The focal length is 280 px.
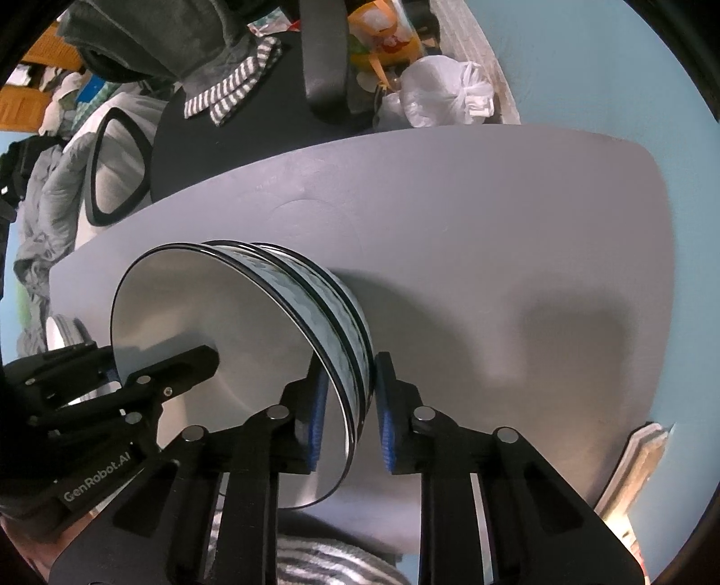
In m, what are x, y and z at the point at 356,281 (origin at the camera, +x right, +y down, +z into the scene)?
(0.004, -0.005, 0.160)

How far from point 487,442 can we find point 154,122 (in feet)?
4.215

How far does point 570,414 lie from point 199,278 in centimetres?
24.6

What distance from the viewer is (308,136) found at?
0.379 metres

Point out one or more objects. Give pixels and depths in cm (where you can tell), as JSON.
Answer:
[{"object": "striped cloth", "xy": [324, 563]}, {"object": "white plastic bag", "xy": [446, 95], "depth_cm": 40.0}]

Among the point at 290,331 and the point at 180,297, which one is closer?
the point at 180,297

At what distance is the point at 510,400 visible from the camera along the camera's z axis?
14.4 cm

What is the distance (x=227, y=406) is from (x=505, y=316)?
0.172 m

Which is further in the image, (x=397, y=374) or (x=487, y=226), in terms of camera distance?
(x=397, y=374)

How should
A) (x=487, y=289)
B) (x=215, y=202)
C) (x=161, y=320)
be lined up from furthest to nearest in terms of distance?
(x=215, y=202), (x=487, y=289), (x=161, y=320)

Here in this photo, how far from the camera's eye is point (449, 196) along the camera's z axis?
0.459 ft

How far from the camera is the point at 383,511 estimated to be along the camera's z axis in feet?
0.597

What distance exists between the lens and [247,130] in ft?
1.324

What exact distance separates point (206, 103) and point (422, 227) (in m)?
0.525

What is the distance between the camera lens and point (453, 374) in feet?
0.499

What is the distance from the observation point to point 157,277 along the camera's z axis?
10.6 centimetres

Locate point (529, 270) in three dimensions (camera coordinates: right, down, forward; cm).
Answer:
(10.3, -1.2, 13.3)

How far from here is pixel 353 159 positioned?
15.1cm
